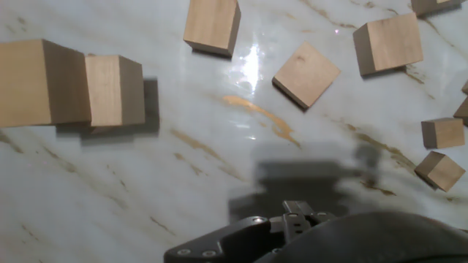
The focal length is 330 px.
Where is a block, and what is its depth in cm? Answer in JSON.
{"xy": [387, 39], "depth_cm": 33.6}
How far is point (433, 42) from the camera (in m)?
0.380
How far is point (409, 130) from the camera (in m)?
0.388
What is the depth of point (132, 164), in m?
0.401
